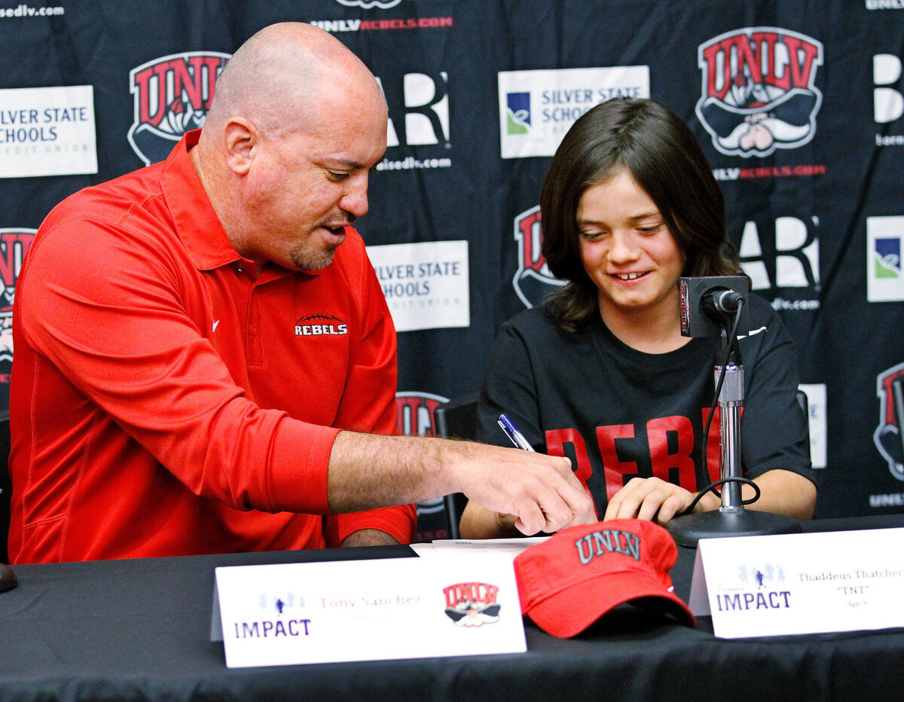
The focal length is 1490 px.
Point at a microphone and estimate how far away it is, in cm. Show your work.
Location: (713, 303)
Opposite edges: (681, 312), (749, 294)
Apparent size = √((749 − 681)² + (312 − 294)²) = 70 px
Real size ≈ 7.1 cm
Distance = focal length × real size / apparent size = 1490 × 7.1 / 70 = 151.1 cm
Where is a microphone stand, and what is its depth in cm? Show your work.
Location: (728, 466)
Opposite edges: (728, 320), (728, 535)
Apparent size = 535 − 320 = 215 px
Real size ≈ 21.8 cm
Distance = focal length × real size / apparent size = 1490 × 21.8 / 215 = 151.1 cm
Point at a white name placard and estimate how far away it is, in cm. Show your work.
Location: (365, 611)
Opposite edges: (213, 616), (520, 605)
Apparent size = √((520 − 213)² + (616 − 605)²) = 307 px
Real size ≈ 25.7 cm
Distance = focal length × real size / apparent size = 1490 × 25.7 / 307 = 124.7 cm
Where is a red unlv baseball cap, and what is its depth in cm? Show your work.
Location: (597, 574)
Opposite edges: (518, 588), (675, 560)
Apparent size = √((675 − 518)² + (588 − 560)²) = 159 px
Real size ≈ 13.9 cm
Distance = focal length × real size / apparent size = 1490 × 13.9 / 159 = 130.3 cm
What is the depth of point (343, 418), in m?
1.940
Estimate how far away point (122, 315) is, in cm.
159.6
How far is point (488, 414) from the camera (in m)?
1.951
